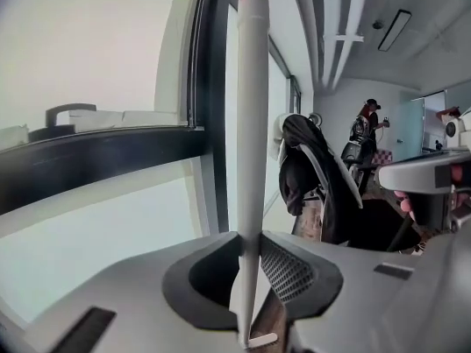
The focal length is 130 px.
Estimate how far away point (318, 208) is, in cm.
149.2
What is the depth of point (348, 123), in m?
2.61
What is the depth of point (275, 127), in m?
0.64
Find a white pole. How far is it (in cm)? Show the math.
Pixel: (246, 148)
Endpoints: (236, 142), (265, 142)
Size in pixels = 265 - 236 = 29 px
Physical size ~ 1.9 cm
Depth = focal length * physical size / size in pixels = 130 * 1.9 / 29 = 8.5 cm
